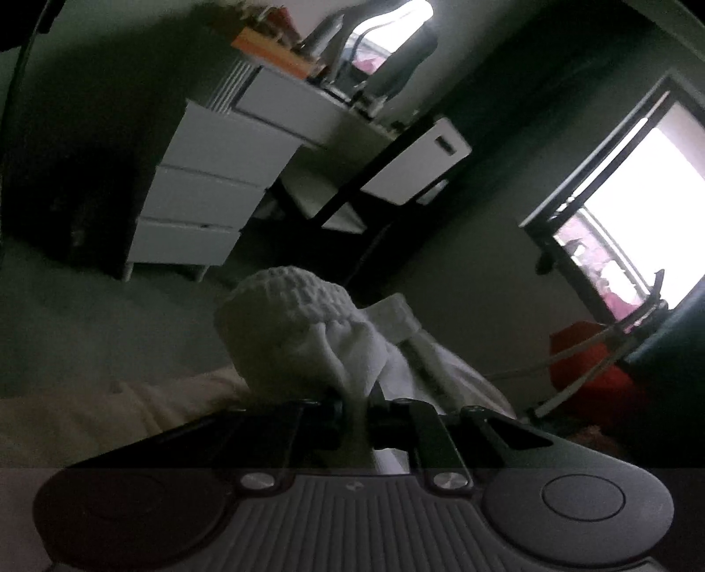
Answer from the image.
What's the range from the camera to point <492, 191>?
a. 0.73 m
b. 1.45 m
b.
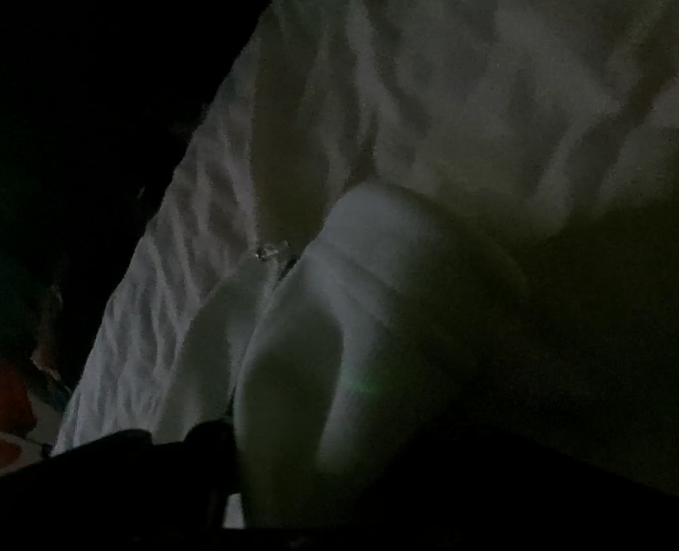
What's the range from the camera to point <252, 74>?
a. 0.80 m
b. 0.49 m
b.
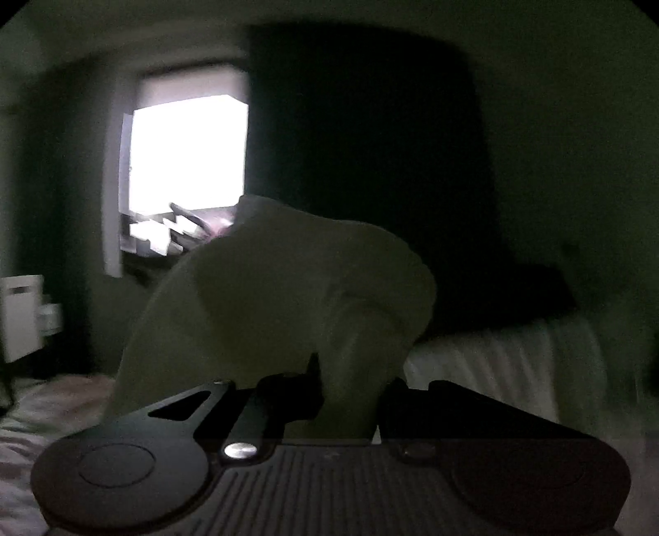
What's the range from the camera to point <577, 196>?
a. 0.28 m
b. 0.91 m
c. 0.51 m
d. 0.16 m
b.
